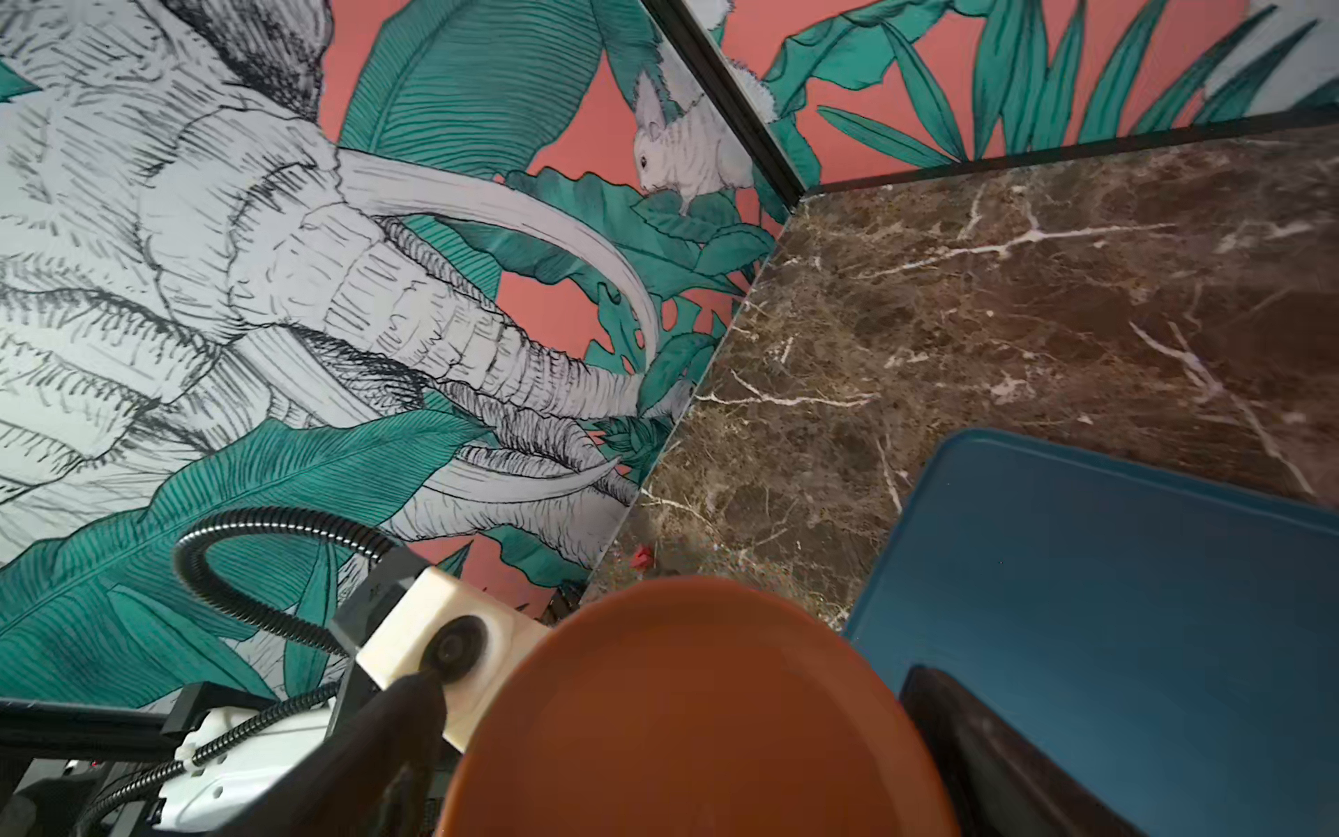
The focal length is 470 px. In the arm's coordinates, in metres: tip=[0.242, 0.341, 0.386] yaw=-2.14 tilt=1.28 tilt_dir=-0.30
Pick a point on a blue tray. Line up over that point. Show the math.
Blue tray: at (1123, 597)
Where the gripper would land: (665, 698)
Offset right in the image ≈ 0.094 m
Offset up in the image ≈ 0.109 m
Image right, in the arm's axes = (cos(yaw), sin(yaw)) = (cos(-2.14), sin(-2.14)) = (-0.539, -0.842)
Image up, in the arm's axes = (-sin(yaw), cos(yaw)) = (0.842, -0.539)
Move = offset right × image right + offset up × image up = 0.094 × (-0.539, -0.842) + 0.109 × (0.842, -0.539) = (0.041, -0.138) m
Goal = tip + move = (0.242, 0.341) + (0.041, -0.138) = (0.283, 0.203) m
Length of the move = √(0.041² + (-0.138)²) = 0.144 m
Lined up to begin with (within 0.02 m)? 0.144 ≥ 0.02, so no
